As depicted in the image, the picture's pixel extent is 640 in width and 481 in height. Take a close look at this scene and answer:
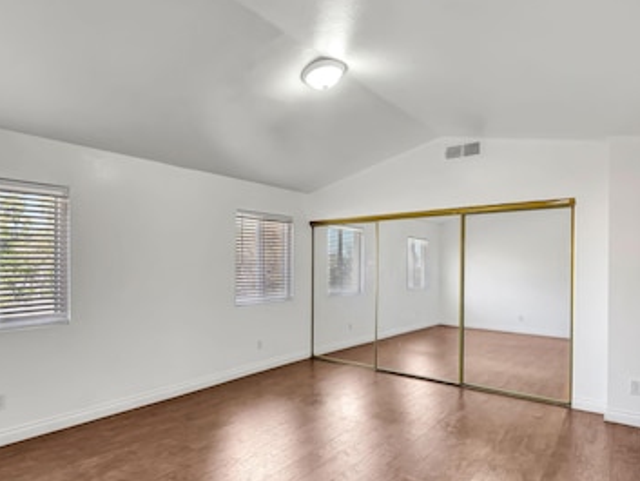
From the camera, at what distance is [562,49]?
2764 millimetres

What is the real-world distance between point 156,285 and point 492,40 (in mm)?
3107

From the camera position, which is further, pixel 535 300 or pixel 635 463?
pixel 535 300

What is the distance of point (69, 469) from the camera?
251 cm

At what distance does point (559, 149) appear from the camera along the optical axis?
4.77 m

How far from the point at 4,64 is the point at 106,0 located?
2.51 feet

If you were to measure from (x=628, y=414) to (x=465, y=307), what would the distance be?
154 cm

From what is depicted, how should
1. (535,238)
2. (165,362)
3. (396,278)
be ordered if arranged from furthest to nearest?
(396,278)
(535,238)
(165,362)

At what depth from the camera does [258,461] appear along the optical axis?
286 centimetres

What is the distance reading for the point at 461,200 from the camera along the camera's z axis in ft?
16.9

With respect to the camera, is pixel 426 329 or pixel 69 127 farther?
pixel 426 329

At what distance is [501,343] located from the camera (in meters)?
5.06

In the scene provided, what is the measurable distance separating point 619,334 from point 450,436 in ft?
5.76

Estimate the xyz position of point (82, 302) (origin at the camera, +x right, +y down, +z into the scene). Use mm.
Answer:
(-1971, 507, 3308)

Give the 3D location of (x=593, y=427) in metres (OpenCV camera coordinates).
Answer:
(2.17, 1.56, 4.09)

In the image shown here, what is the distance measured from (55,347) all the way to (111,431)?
81 cm

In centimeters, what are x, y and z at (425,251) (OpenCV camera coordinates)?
(115, 16, 562)

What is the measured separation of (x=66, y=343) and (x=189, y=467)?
144 centimetres

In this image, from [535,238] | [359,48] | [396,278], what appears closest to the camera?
[359,48]

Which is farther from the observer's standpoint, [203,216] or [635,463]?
[203,216]

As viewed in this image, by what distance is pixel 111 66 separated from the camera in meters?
2.59

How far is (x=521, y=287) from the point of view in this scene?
4944mm

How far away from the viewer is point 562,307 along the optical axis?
4717mm
